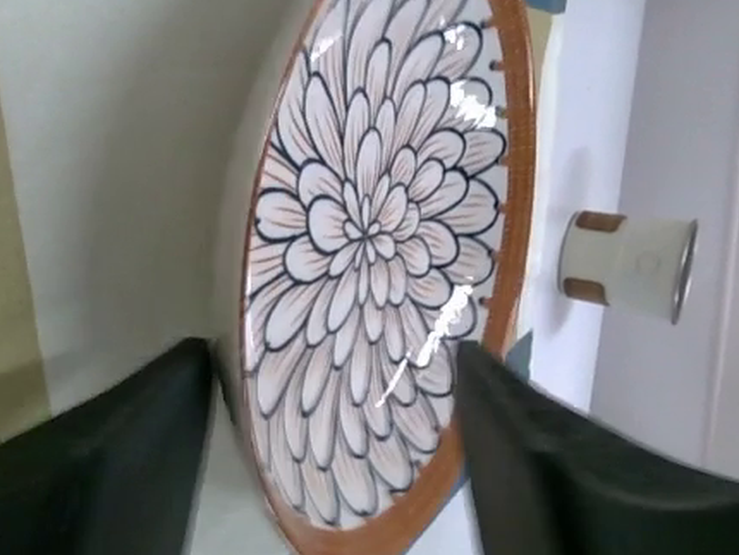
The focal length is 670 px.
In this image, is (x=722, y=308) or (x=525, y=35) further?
(x=722, y=308)

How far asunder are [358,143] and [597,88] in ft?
1.117

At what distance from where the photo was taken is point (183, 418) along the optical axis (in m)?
0.121

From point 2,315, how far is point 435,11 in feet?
0.525

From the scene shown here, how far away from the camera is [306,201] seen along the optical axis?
190 mm

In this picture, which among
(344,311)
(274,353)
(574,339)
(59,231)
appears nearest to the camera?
(59,231)

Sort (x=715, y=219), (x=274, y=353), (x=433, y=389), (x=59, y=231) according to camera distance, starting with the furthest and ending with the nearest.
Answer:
(x=715, y=219) → (x=433, y=389) → (x=274, y=353) → (x=59, y=231)

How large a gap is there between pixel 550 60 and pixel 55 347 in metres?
0.326

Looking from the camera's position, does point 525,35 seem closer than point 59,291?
No

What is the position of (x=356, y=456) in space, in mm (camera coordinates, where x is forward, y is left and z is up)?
(235, 5, -62)

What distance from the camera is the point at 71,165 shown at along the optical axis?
0.420ft

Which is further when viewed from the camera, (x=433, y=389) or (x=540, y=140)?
(x=540, y=140)

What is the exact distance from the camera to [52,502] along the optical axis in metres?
0.070

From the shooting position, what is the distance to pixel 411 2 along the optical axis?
20.6 centimetres

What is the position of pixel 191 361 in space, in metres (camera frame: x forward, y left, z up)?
(0.128, 0.034, -0.016)

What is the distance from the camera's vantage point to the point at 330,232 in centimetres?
20.5

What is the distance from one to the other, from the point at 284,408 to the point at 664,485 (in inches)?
5.60

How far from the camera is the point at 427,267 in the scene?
0.267 m

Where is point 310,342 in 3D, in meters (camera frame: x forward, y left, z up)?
(0.205, 0.018, -0.020)

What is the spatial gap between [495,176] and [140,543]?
0.730 ft

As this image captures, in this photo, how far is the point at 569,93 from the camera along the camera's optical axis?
1.399 feet

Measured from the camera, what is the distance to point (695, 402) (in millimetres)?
765
